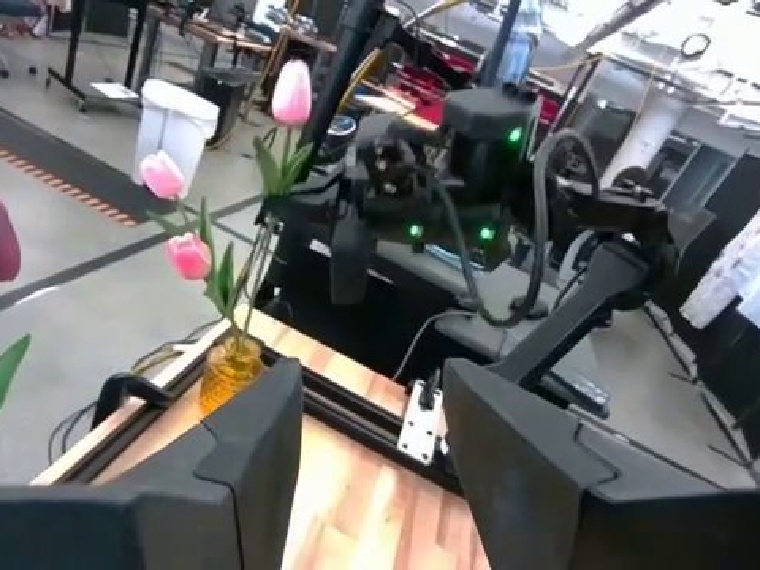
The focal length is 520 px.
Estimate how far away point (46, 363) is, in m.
1.747
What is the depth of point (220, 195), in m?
3.589
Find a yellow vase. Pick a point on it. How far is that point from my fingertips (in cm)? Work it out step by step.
Where the fingertips would meet: pixel (376, 379), depth ≈ 11.0 cm
Yellow vase: pixel (235, 366), depth ≈ 62.6 cm
Ahead = object depth - fingertip depth = 62.6 - 11.0 = 51.6 cm
Right of the fingertips ≈ -12.5 cm
Down from the fingertips ≈ 7.5 cm
Distance = √(ahead² + right² + down²) = √(51.6² + (-12.5)² + 7.5²) = 53.6 cm
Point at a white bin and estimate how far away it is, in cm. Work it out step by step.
Position in the image: (178, 113)
Edge pixels: (140, 129), (205, 142)
Size in the image = √((205 - 140)² + (142 - 129)²) = 66 px
Actual size ≈ 41.4 cm
Distance from the camera = focal length · actual size / size in the image = 520 · 41.4 / 66 = 326.2 cm
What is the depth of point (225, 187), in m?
3.732
